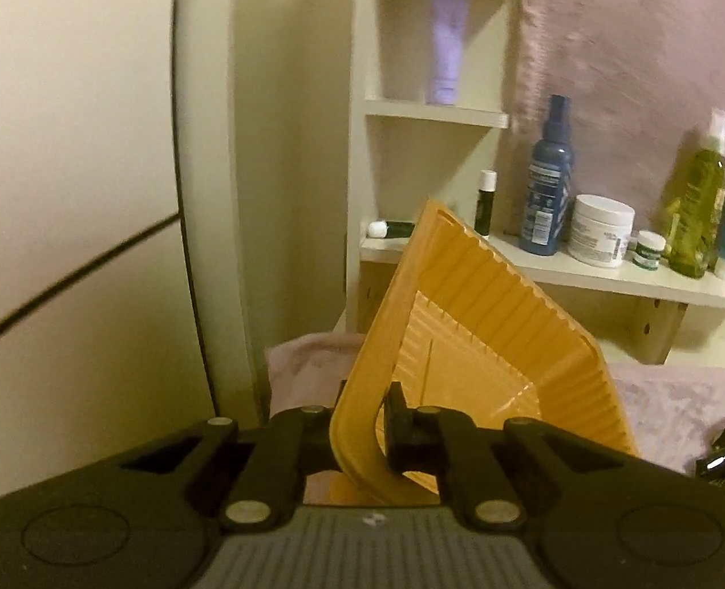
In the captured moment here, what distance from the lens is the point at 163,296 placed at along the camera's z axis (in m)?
0.443

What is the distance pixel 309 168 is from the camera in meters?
0.470

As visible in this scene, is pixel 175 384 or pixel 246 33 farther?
pixel 175 384

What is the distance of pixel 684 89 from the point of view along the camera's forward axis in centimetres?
30.2

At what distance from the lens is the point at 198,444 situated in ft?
0.259

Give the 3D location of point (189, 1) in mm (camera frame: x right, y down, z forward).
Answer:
(-191, -317, 347)

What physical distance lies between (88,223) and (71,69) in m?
0.138

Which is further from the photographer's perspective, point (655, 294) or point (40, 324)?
point (655, 294)

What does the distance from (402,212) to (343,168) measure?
0.085 meters

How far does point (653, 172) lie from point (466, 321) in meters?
0.266

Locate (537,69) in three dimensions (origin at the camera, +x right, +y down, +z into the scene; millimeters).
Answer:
(168, -219, 341)

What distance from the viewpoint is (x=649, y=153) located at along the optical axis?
346mm

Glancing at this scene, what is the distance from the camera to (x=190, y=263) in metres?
0.495

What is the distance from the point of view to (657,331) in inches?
14.92

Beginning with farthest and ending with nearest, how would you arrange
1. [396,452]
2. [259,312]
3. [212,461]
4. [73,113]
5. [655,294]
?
1. [259,312]
2. [655,294]
3. [73,113]
4. [396,452]
5. [212,461]

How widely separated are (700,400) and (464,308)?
27.9 centimetres

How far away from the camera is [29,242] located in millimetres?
251

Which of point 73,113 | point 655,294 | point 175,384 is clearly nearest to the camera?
point 73,113

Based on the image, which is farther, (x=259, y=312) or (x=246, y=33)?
(x=259, y=312)

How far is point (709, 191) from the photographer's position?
12.21 inches

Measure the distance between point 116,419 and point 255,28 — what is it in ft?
1.479

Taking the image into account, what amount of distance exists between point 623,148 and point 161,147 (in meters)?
0.483

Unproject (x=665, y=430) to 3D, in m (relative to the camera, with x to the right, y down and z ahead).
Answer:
(0.269, 0.123, 0.289)
